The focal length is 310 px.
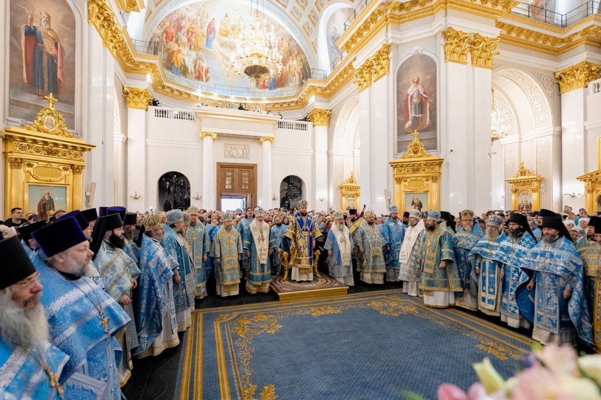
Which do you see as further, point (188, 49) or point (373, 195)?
point (188, 49)

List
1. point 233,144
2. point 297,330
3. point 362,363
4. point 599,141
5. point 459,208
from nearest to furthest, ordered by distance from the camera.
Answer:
point 362,363
point 297,330
point 459,208
point 599,141
point 233,144

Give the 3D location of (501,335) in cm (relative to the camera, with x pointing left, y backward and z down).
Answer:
(-306, -475, 208)

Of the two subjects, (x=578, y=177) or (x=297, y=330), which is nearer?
(x=297, y=330)

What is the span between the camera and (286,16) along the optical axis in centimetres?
2135

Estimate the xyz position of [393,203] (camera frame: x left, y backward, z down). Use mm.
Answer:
(-3735, -12577, 139)

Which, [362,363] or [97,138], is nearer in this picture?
[362,363]

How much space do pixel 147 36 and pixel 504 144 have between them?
68.6ft

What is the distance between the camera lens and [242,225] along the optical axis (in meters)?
8.29

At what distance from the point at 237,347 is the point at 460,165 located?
1031cm

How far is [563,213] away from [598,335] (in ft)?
36.7

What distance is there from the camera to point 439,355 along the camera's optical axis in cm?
408

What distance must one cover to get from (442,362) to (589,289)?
2.21 meters

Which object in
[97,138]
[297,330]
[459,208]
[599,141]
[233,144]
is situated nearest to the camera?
[297,330]

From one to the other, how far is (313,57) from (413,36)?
991 centimetres

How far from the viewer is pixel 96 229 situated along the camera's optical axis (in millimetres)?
2953

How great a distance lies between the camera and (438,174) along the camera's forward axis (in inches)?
455

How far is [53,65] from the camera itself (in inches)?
325

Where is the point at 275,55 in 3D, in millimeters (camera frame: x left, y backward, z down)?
(1678, -20705, -9599)

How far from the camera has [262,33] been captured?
65.3 feet

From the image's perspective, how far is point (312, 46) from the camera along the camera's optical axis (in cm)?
2082

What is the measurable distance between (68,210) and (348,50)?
13646 millimetres

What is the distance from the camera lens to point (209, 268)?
314 inches
